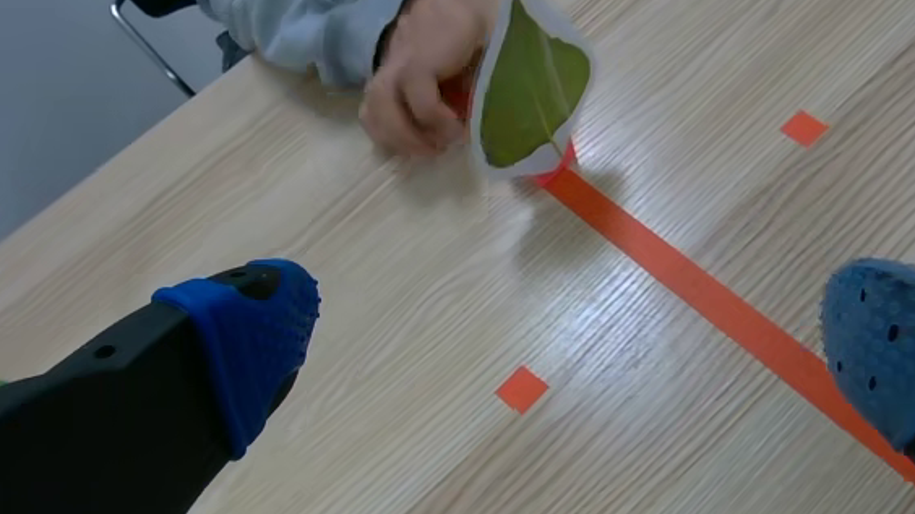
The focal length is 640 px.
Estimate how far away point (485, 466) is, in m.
0.309
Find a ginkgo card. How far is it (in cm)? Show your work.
Position in the image: (537, 65)
Endpoints: (500, 178), (557, 8)
Apparent size = sqrt((557 - 500)**2 + (178 - 8)**2) = 179 px
Real size ~ 8.7 cm
Distance from the camera = focal length * real size / apparent size = 640 * 8.7 / 179 = 31.1 cm
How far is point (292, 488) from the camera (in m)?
0.330
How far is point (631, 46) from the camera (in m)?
0.407
